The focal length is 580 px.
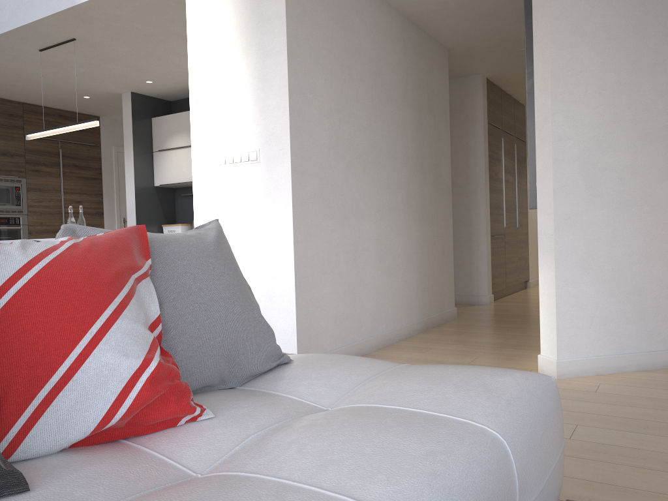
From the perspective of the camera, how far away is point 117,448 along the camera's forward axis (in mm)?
1022

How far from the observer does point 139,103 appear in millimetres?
6607

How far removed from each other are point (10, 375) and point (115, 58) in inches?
198

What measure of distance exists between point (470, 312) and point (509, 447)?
15.5 feet

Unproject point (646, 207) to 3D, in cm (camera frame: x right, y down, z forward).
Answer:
(172, -24, 319)

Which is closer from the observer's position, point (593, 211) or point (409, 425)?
point (409, 425)

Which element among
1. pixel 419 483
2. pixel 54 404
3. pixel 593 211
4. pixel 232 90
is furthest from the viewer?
pixel 232 90

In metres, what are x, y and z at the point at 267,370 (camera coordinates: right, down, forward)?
(-0.18, 0.32, 1.53)

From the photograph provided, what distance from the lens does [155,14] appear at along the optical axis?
434 centimetres

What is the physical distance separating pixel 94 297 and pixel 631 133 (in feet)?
9.93

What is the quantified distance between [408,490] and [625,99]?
298 centimetres

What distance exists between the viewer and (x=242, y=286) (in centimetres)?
153

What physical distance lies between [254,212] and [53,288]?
2.31m

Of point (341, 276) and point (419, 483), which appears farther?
point (341, 276)

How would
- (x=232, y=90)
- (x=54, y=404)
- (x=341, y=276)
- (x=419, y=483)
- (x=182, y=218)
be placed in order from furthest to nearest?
(x=182, y=218), (x=341, y=276), (x=232, y=90), (x=54, y=404), (x=419, y=483)

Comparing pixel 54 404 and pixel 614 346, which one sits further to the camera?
pixel 614 346

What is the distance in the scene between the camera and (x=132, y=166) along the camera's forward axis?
21.4ft

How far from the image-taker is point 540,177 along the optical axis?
316 cm

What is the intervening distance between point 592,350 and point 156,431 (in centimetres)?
268

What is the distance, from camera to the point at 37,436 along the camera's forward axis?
0.95m

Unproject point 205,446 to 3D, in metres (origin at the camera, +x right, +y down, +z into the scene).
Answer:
(-0.23, 0.36, 1.05)

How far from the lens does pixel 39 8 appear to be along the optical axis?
4.34 m

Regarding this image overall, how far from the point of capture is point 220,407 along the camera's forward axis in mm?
1218
